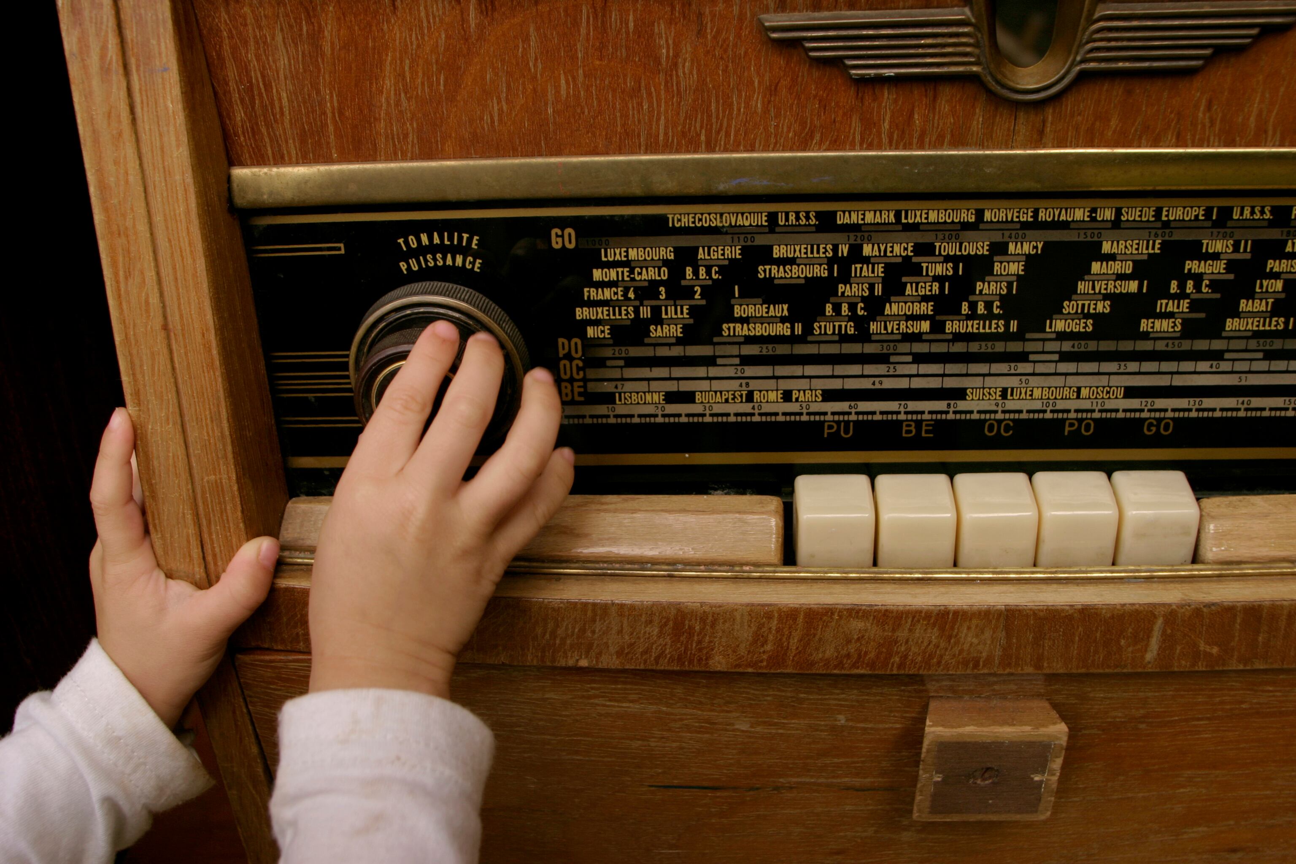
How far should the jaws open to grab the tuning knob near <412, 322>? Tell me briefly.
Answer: About 51 millimetres, judging by the image.
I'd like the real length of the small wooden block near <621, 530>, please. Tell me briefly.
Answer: About 157 millimetres.
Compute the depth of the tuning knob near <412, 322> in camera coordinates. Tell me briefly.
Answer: The depth is 291 millimetres.
